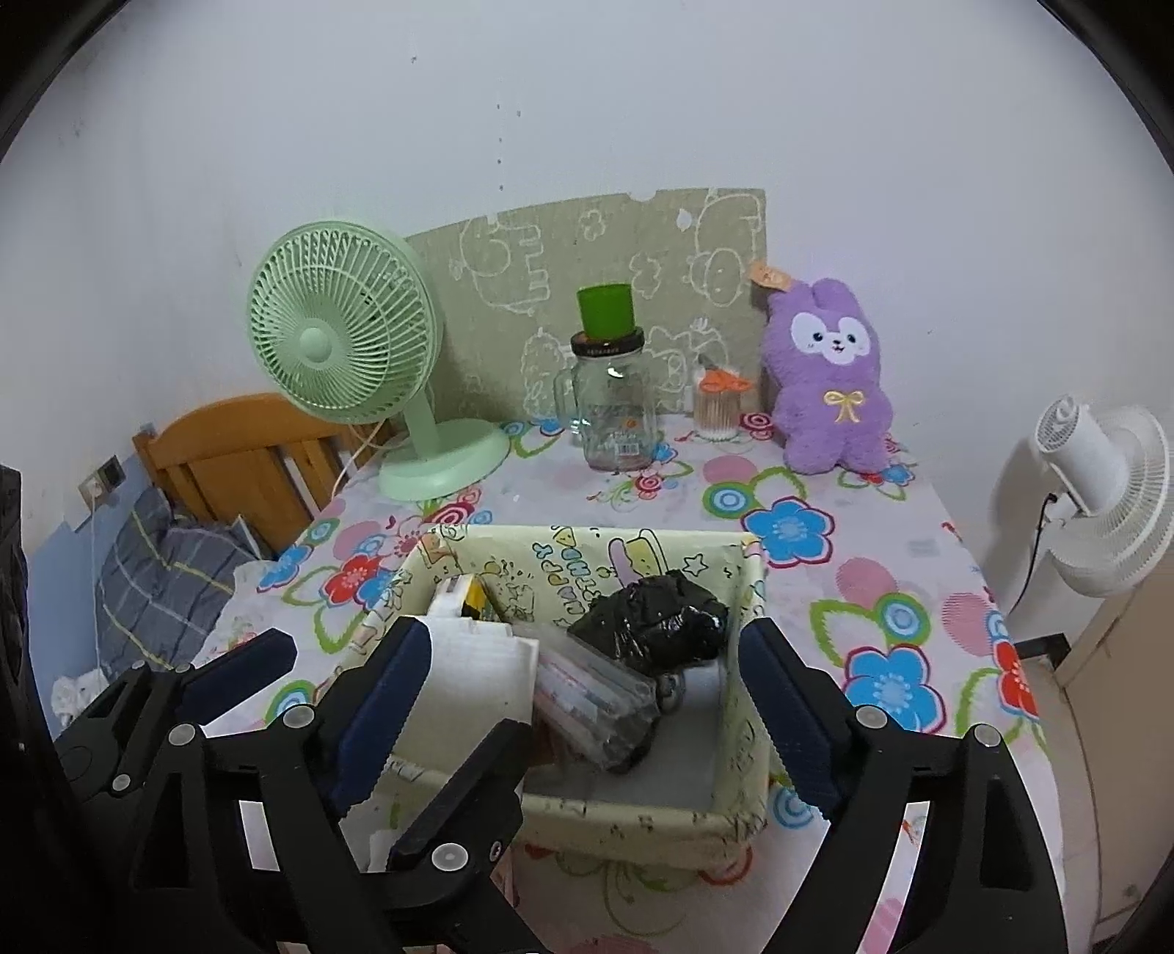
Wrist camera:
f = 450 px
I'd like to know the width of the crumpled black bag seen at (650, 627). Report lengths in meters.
Roughly 0.050 meters.
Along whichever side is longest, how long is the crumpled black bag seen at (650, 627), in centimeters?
Roughly 7.2 centimeters.
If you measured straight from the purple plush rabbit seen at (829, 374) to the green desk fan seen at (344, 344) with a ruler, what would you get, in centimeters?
Roughly 45.6 centimeters.
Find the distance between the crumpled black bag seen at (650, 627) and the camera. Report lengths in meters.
About 0.219 meters.
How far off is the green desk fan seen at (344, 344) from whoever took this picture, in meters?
Close to 0.342 meters.
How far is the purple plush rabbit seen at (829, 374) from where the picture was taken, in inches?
The purple plush rabbit seen at (829, 374) sits about 15.2 inches away.
